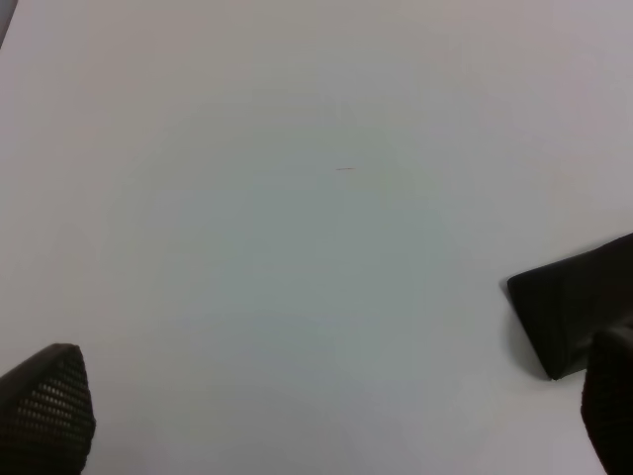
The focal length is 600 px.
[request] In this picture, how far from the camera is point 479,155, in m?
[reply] 0.459 metres
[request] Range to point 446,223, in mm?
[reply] 425 millimetres
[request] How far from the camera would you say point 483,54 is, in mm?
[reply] 518 millimetres
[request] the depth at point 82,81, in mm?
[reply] 500 millimetres
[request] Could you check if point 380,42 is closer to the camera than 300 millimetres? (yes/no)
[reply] No
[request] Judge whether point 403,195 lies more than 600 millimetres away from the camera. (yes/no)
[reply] No
